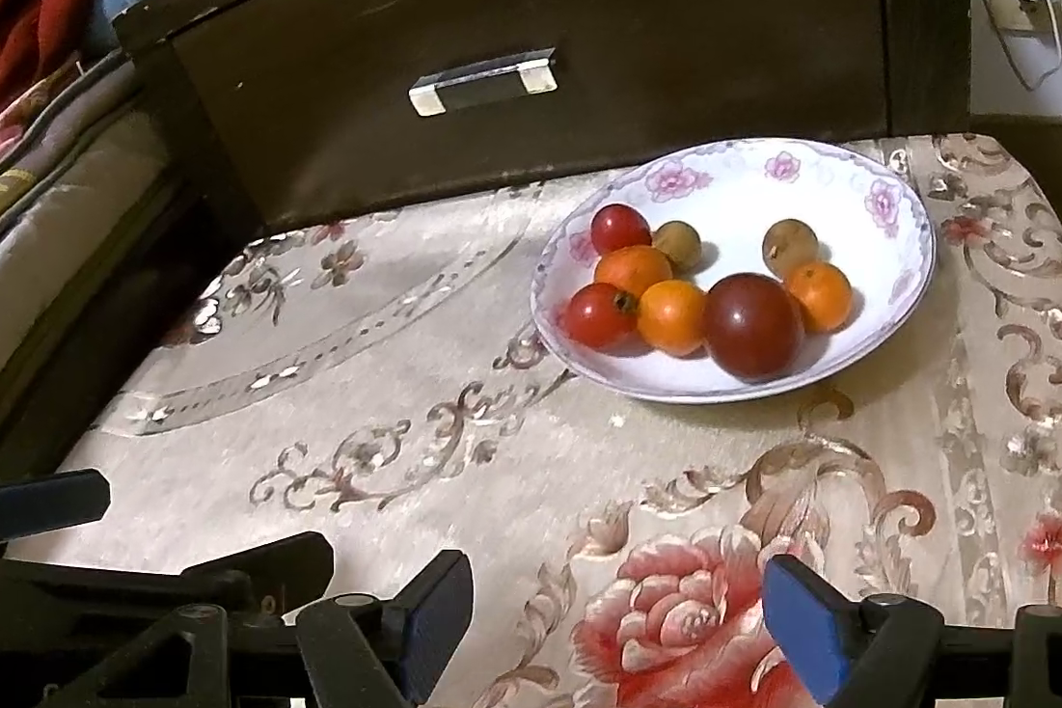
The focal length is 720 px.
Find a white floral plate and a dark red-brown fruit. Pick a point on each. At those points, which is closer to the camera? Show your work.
White floral plate: pixel (732, 190), depth ≈ 36.8 cm
Dark red-brown fruit: pixel (753, 329), depth ≈ 26.4 cm
Comparison: 26.4 < 36.8
Closer to the camera: dark red-brown fruit
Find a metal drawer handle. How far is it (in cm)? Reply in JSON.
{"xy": [523, 72], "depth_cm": 36.6}
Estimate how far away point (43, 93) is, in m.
0.38
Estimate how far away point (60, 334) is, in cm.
38.5
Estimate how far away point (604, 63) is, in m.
0.37
